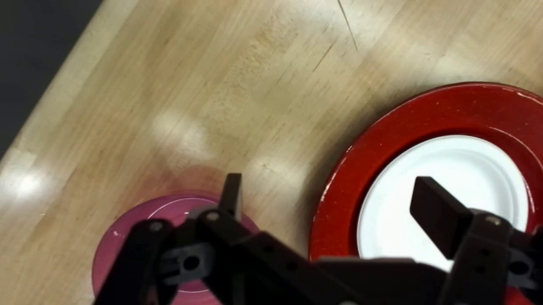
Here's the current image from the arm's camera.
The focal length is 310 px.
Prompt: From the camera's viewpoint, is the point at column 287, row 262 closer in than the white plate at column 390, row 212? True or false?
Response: true

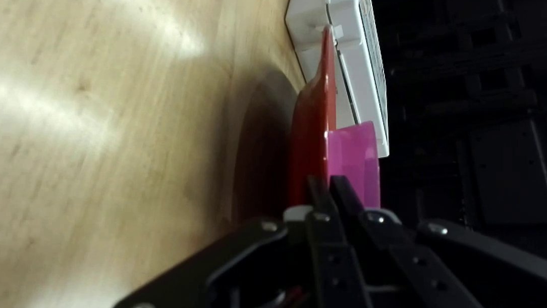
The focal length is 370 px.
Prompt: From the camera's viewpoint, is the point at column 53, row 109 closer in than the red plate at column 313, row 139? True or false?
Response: true

